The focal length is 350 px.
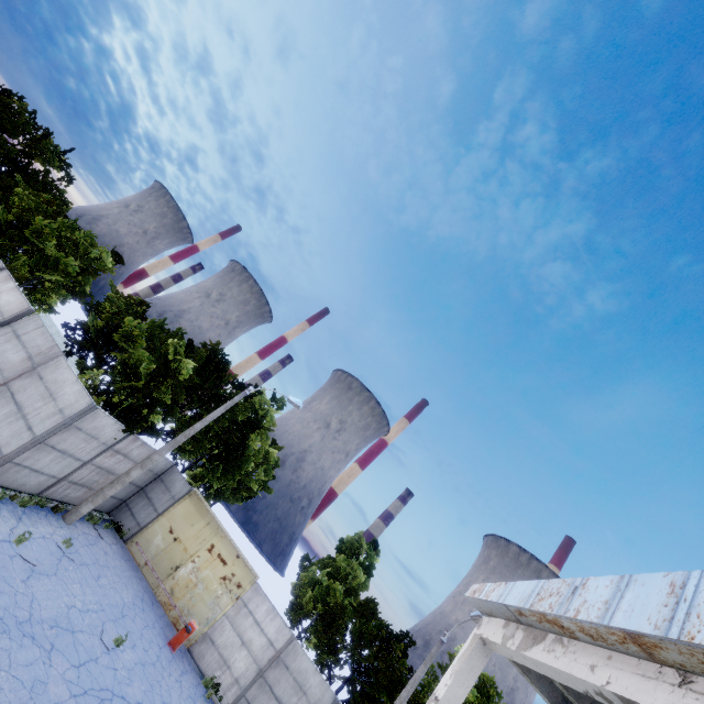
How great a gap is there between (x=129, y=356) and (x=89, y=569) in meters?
8.49

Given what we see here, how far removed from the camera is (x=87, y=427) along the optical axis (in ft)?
42.3

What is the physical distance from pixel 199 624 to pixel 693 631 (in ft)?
64.3

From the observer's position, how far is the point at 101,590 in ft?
43.0

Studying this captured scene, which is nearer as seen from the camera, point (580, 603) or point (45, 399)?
point (580, 603)

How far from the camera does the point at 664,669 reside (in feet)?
11.0

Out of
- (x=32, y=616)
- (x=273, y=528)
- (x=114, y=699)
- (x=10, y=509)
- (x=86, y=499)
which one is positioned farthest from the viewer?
(x=273, y=528)

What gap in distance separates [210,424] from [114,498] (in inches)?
228

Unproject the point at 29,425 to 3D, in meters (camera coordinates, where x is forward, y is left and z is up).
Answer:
(11.89, 10.91, -2.47)

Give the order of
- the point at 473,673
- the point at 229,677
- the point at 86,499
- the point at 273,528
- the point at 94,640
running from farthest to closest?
1. the point at 273,528
2. the point at 229,677
3. the point at 86,499
4. the point at 94,640
5. the point at 473,673

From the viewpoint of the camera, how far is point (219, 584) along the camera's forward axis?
677 inches

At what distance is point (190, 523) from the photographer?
60.4 feet

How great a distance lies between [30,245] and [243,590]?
806 inches

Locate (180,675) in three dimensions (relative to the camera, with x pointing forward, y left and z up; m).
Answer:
(13.91, 6.76, -12.81)

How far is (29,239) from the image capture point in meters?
18.7

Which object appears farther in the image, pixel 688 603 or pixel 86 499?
pixel 86 499

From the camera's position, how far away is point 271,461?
115 ft

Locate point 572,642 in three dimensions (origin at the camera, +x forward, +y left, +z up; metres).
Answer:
(4.52, -2.83, -3.74)

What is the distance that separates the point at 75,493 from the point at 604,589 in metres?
18.7

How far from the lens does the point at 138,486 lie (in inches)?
731

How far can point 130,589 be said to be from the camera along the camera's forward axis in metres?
15.0

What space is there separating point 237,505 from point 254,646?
62380 mm

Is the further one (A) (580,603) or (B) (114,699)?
(B) (114,699)
